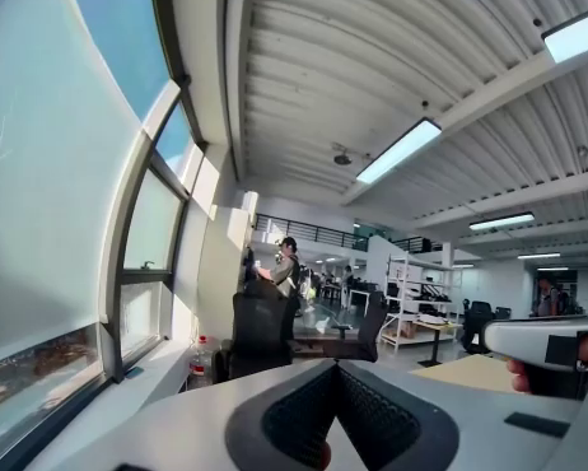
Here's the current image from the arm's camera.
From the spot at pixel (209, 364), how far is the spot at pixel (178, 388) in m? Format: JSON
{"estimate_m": 0.39}
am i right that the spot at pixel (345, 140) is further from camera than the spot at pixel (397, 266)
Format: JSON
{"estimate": false}
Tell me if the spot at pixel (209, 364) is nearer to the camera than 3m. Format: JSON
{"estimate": true}
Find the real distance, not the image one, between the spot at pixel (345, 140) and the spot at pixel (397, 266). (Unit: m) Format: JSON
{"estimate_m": 2.64}
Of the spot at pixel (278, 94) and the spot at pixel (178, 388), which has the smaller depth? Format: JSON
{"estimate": "spot at pixel (178, 388)"}
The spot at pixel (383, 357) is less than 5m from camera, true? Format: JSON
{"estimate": true}
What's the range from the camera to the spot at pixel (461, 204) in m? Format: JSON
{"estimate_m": 2.47}
